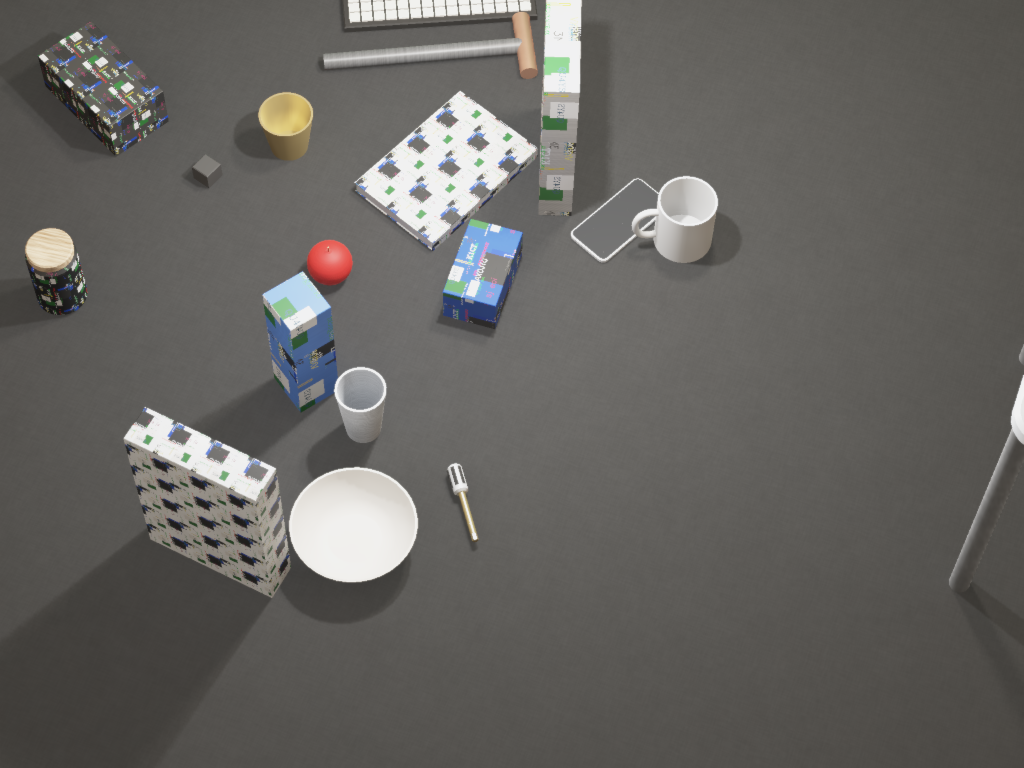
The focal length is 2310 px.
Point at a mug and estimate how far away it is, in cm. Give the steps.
Location: (682, 219)
Endpoints: (657, 249), (712, 188)
Apparent size = sqrt((712 - 657)**2 + (249 - 188)**2) = 82 px
Actual size ~ 11.9 cm
Depth = focal length * actual size / apparent size = 2310 * 11.9 / 82 = 335.2 cm
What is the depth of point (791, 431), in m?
3.248
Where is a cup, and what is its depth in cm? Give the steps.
Location: (361, 403)
Endpoints: (360, 367), (360, 442)
Apparent size = 442 - 367 = 75 px
Actual size ~ 11.0 cm
Depth = focal length * actual size / apparent size = 2310 * 11.0 / 75 = 338.8 cm
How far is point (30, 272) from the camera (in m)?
3.247
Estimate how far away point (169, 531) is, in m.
3.088
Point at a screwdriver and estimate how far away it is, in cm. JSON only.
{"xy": [460, 491], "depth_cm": 317.3}
